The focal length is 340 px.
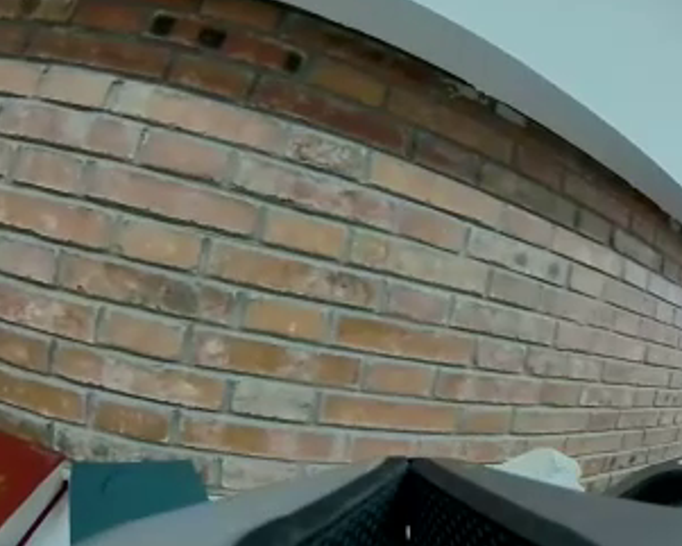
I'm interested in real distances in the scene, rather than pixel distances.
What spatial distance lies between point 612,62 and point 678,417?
105.8cm

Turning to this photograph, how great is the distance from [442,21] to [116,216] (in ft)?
1.540

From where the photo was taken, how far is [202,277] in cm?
43.6

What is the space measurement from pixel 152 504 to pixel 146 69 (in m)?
0.531

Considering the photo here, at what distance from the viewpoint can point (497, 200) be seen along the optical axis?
52.5cm

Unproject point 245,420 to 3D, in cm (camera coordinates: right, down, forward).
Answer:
(-13.6, 20.1, 44.8)

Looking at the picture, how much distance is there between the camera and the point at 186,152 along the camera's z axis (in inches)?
16.89

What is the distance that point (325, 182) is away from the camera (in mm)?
468

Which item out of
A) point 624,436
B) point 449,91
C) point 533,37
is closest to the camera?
point 533,37

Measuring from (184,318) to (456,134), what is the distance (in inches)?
18.90

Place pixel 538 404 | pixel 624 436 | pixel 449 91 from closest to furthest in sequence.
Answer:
pixel 449 91 → pixel 538 404 → pixel 624 436

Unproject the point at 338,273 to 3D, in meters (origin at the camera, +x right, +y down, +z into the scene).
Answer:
(-0.003, 0.000, 0.474)

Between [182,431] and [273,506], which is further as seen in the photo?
[182,431]

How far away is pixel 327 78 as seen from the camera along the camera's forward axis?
1.519 feet

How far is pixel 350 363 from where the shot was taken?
47.9cm

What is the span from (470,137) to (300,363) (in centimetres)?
43.9

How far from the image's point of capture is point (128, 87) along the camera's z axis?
1.342 ft

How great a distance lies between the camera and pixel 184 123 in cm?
42.7

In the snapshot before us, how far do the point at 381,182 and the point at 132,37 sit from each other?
415 millimetres

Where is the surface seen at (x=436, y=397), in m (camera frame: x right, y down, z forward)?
(0.149, 0.201, 0.509)

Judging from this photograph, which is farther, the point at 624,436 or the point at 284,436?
the point at 624,436

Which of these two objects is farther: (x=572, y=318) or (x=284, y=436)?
(x=572, y=318)

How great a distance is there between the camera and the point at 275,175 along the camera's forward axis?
1.488 ft
